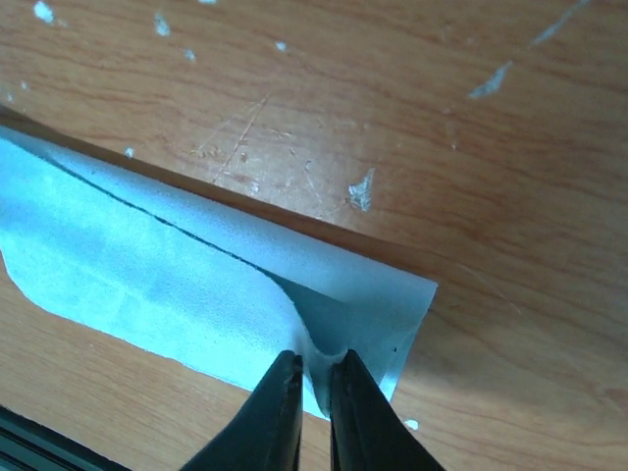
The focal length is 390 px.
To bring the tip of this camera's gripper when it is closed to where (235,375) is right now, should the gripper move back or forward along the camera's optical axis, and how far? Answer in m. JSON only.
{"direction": "forward", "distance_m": 0.022}

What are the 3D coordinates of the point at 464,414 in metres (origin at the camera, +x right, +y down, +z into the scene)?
(0.038, 0.046, 0.097)

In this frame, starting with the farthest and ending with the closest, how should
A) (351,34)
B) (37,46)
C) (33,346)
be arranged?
(33,346) > (37,46) > (351,34)

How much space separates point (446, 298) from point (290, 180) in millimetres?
43

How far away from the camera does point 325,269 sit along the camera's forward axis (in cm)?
8.7

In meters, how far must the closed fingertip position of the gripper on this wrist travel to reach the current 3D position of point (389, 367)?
0.02

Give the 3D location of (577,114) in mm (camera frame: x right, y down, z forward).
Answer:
(42, -19, 61)

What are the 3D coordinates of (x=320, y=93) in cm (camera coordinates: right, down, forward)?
(0.1, -2.7, 7.3)

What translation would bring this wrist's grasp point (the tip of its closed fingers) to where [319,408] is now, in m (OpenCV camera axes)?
(0.000, 0.014, 0.006)

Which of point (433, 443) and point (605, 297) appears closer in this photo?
point (605, 297)

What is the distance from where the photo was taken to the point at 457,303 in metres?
0.08

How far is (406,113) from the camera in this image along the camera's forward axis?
69mm

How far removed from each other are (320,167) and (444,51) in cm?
3.1

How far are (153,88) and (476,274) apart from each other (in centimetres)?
8.0

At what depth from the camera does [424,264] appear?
0.08 meters

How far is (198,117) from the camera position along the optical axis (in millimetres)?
83

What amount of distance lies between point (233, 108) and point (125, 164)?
36 mm

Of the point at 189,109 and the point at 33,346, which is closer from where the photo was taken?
the point at 189,109

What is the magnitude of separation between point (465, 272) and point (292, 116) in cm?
4.8

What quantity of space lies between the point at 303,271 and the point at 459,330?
0.04m

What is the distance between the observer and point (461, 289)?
0.268ft

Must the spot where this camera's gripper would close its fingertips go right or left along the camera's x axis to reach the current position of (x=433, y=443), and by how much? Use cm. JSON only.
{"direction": "right", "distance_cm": 3.1}

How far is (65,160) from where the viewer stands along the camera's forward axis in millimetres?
97

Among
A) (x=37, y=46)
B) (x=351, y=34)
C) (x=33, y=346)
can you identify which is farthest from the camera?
(x=33, y=346)

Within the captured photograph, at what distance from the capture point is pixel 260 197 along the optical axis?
0.287ft

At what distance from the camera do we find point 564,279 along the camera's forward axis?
0.241ft

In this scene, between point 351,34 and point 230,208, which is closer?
point 351,34
